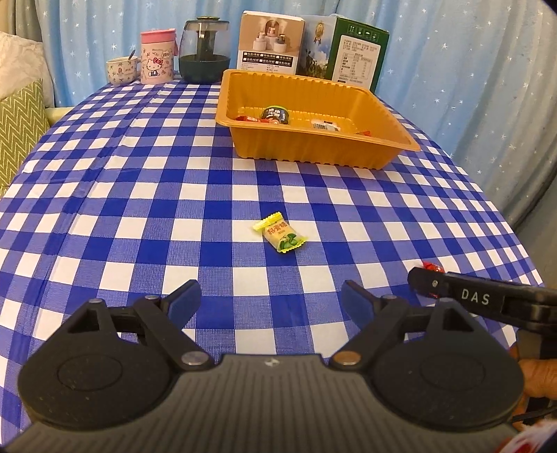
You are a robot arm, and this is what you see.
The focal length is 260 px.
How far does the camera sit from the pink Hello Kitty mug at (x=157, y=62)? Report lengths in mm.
The depth is 495 mm.
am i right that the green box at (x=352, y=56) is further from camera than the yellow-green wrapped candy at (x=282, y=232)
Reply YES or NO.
YES.
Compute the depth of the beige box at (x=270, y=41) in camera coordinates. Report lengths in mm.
It's 463 mm away.
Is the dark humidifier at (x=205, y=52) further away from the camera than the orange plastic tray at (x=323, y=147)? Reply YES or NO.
YES.
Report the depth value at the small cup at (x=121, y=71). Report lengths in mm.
490 mm, roughly.
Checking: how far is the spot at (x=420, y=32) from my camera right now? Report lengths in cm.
58 cm or so.
